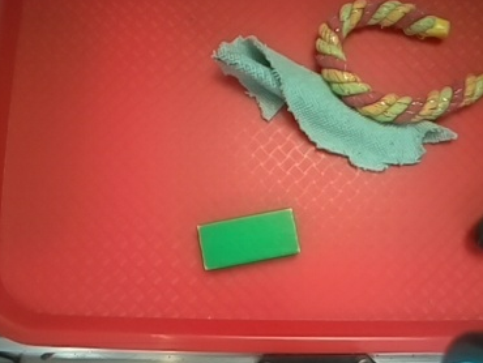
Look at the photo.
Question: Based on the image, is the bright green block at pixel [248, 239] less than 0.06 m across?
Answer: yes

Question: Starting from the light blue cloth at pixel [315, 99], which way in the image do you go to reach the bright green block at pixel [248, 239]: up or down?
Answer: down

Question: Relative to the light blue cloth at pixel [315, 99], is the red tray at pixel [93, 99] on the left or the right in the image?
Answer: left

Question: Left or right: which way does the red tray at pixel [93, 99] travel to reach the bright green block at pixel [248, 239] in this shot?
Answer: right

